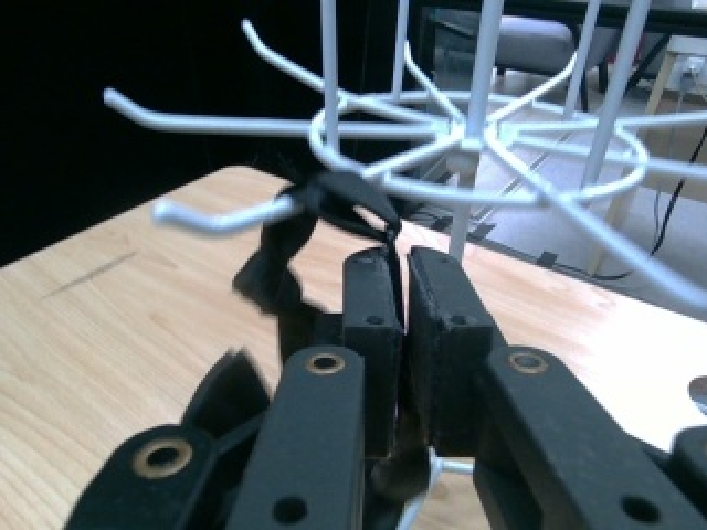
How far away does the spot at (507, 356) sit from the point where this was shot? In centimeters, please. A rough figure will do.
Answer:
About 7 centimetres.
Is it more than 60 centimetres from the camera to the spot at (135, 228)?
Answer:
No.
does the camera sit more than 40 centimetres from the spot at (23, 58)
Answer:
Yes.
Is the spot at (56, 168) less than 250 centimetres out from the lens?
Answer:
Yes.
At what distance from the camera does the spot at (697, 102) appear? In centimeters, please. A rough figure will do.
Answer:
About 114 centimetres.
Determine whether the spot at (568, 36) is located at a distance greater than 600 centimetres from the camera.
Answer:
No.
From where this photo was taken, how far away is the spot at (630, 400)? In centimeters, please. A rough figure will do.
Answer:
About 32 centimetres.
